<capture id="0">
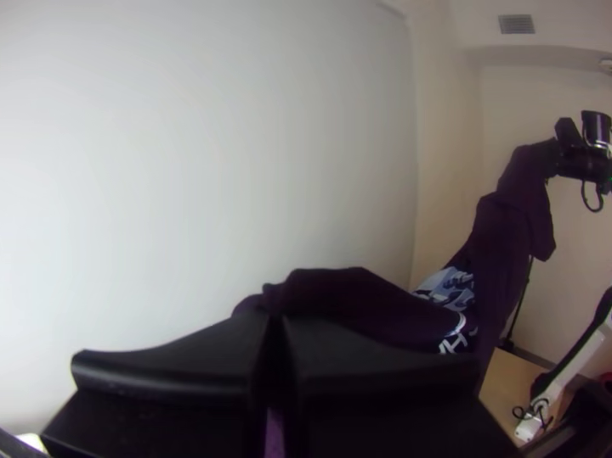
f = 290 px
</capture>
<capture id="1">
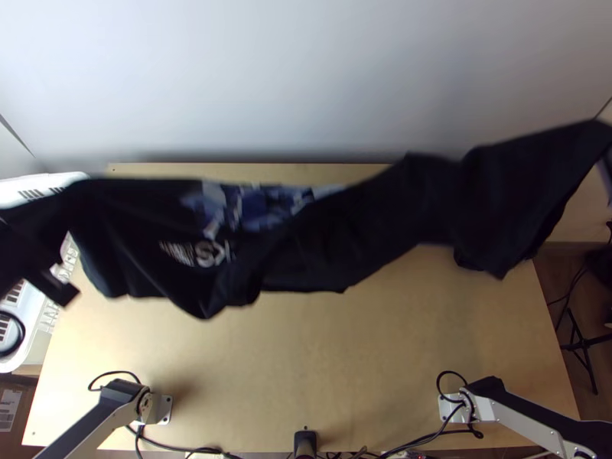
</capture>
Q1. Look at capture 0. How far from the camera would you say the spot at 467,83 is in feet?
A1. 4.8 ft

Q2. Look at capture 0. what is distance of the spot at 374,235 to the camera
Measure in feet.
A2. 3.6 ft

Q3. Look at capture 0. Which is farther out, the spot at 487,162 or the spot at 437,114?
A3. the spot at 487,162

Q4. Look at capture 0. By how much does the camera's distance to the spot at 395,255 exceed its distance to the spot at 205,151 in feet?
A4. 1.9 ft

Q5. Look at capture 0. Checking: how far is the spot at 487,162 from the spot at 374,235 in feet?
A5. 4.1 ft

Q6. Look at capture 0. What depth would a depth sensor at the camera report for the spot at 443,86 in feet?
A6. 4.1 ft

